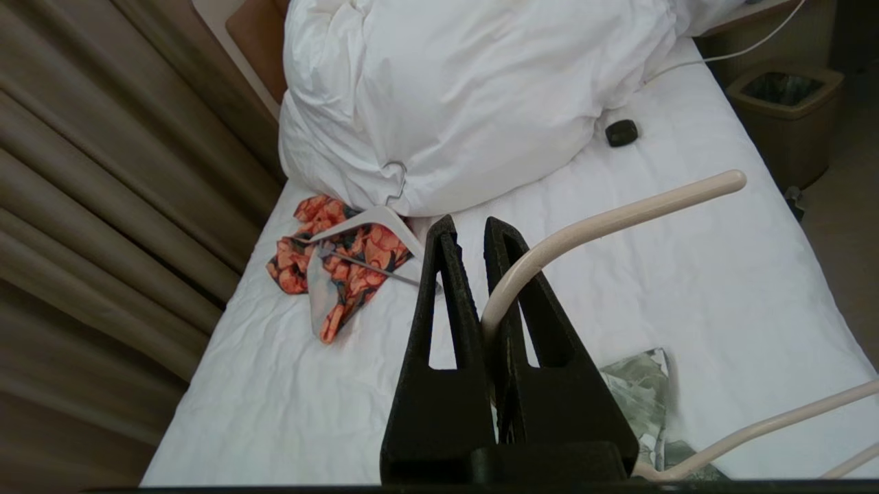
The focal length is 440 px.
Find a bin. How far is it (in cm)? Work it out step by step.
Pixel: (783, 97)
Opposite edges: (771, 63), (828, 163)
Apparent size = √((828 - 771)² + (163 - 63)²) = 115 px
Real size ≈ 33.4 cm
Distance from the camera = focal length × real size / apparent size = 440 × 33.4 / 115 = 127.8 cm
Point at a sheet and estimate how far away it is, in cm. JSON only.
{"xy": [700, 285], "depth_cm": 61.2}
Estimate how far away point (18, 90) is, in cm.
125.8
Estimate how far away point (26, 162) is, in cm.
124.1
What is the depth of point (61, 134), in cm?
132.8
